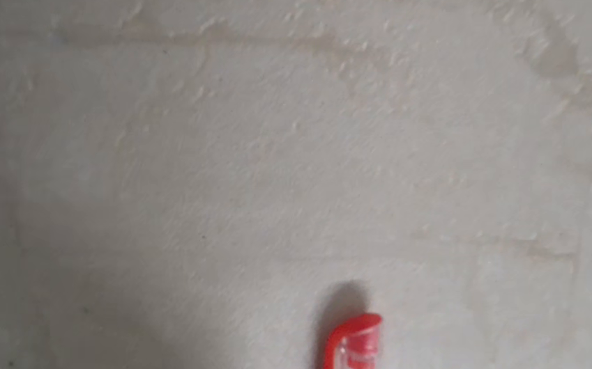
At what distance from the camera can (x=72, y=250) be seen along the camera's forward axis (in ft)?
0.317

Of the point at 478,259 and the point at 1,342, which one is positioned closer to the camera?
the point at 1,342

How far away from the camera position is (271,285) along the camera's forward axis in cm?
10.9

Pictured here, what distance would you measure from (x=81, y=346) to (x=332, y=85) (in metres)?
0.079

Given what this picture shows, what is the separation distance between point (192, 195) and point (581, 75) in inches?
3.95

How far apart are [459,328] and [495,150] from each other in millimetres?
43

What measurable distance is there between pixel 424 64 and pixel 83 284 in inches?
3.58

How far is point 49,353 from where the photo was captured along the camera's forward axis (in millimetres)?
95

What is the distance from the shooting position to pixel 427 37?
117mm

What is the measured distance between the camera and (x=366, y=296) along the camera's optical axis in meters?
0.115

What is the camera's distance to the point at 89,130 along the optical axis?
9.7 centimetres

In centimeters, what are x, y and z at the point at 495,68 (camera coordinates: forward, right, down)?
(12.2, 4.7, -2.5)

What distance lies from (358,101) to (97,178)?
6.1 cm

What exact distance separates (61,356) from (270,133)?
66mm

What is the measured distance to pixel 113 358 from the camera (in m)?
0.099

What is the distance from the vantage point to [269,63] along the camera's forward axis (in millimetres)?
107

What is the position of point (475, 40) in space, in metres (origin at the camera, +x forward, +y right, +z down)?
(0.120, 0.041, -0.031)

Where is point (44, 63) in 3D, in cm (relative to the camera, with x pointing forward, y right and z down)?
(9.5, -5.2, -2.3)

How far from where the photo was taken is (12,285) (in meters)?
0.093

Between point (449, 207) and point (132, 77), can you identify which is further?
point (449, 207)

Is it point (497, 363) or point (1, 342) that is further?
point (497, 363)
